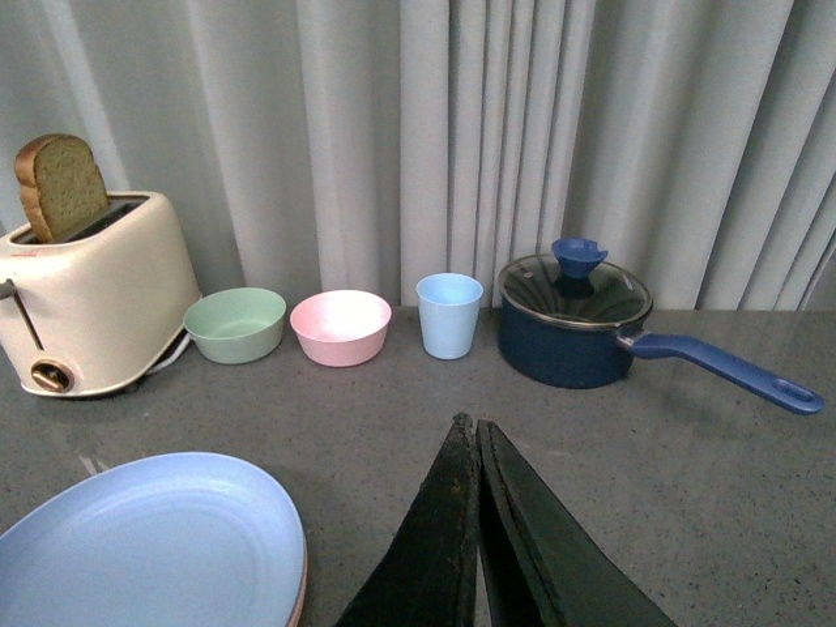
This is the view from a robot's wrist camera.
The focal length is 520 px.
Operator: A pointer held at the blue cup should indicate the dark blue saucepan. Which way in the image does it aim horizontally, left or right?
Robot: Right
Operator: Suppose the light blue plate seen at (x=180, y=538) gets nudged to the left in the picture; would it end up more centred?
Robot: No
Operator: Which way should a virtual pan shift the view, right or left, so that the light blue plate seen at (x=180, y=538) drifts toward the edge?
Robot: Right
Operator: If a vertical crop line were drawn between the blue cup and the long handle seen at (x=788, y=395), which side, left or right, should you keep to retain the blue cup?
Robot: Left
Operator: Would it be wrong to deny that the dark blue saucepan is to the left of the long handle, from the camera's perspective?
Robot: Yes
